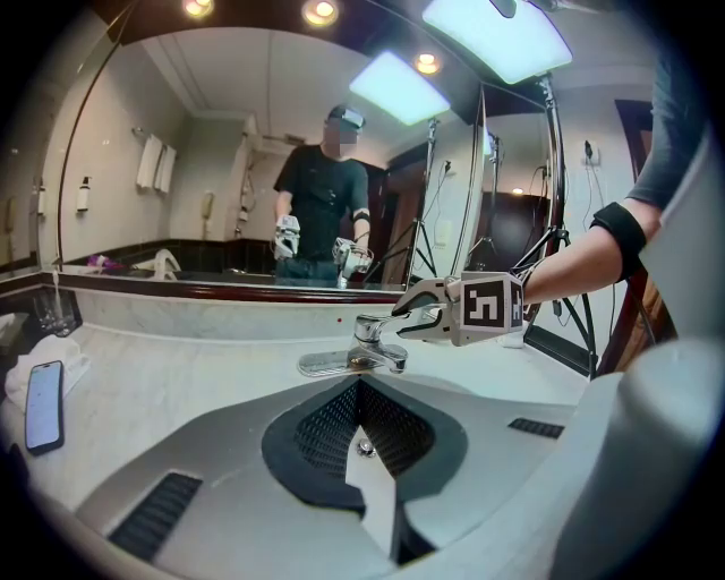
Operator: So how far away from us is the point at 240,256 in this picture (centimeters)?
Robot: about 180.5 cm
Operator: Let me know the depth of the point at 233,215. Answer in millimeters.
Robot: about 1468 mm
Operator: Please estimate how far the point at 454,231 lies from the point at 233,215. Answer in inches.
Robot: about 78.3 in
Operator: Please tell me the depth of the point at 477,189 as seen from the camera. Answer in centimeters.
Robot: about 75.4 cm
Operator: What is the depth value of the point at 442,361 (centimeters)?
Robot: about 40.3 cm
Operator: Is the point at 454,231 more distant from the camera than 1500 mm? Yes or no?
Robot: no
